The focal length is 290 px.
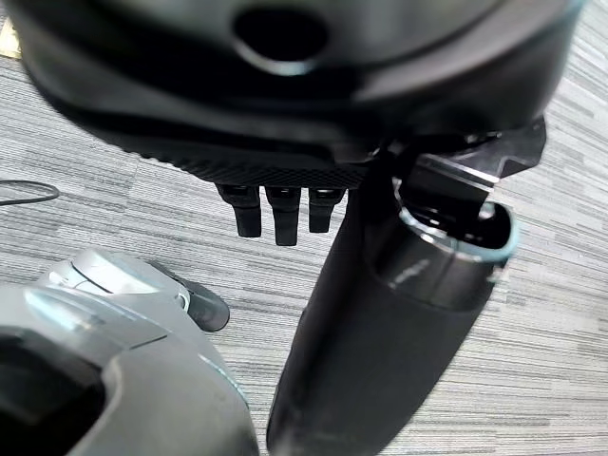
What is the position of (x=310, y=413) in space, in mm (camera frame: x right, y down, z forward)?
(-2, 53, 87)

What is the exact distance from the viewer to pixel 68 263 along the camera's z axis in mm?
241

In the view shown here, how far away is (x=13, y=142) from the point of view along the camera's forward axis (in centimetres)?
48.9

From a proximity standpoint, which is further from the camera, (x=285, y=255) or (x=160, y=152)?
(x=285, y=255)

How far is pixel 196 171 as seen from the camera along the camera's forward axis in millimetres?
77

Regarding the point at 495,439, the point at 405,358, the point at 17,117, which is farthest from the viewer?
the point at 495,439

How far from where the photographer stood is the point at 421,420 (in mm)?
698

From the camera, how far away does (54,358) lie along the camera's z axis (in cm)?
8.8

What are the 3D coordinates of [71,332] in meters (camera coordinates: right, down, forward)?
(-0.087, 0.033, 0.101)

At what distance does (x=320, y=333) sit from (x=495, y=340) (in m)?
0.860

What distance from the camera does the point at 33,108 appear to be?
1.626 ft

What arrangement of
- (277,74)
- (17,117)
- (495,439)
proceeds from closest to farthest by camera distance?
(277,74), (17,117), (495,439)

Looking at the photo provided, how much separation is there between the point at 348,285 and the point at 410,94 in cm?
4.2

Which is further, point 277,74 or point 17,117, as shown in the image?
point 17,117

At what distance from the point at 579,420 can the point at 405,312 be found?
1181 mm

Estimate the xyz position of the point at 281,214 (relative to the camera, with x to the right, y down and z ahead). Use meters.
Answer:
(-0.018, -0.012, 0.144)

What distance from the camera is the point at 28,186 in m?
0.493

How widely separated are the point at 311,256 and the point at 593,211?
88.3 centimetres

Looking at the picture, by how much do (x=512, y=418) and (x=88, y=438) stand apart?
1000 mm

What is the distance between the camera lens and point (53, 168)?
1.650ft

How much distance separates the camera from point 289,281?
1.962 feet

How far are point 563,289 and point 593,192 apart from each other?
1.024ft
